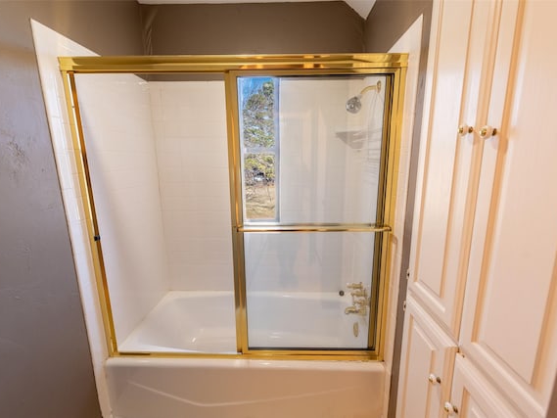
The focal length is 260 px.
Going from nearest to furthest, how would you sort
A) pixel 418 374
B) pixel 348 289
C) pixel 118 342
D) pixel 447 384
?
pixel 447 384 → pixel 418 374 → pixel 118 342 → pixel 348 289

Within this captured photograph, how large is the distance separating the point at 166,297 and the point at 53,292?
120 cm

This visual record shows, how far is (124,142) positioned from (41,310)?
3.64 ft

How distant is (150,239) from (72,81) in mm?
1170

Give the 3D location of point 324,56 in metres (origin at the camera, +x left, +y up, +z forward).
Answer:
(-0.21, 0.70, 1.21)

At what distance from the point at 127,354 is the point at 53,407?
39 centimetres

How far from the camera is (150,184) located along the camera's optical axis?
2087mm

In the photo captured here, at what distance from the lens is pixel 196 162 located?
2.18 m

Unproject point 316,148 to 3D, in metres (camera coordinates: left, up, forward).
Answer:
(-0.29, 0.46, 1.98)

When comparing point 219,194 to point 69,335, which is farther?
point 219,194

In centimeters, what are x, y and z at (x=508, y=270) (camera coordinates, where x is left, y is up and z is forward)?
(-49, -13, 56)

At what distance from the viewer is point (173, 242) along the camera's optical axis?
2308 mm

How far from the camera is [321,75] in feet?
4.42

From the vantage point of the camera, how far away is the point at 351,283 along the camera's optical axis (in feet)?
6.18

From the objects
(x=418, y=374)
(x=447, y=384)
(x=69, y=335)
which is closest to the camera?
(x=447, y=384)

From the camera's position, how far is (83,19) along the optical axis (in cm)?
139

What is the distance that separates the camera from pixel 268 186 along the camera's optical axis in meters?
1.96

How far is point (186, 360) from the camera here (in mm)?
1484

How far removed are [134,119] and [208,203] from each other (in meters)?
0.80

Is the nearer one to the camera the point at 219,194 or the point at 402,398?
the point at 402,398

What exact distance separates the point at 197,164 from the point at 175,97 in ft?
1.80

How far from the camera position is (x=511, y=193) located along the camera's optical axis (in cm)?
54

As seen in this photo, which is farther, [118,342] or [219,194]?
[219,194]
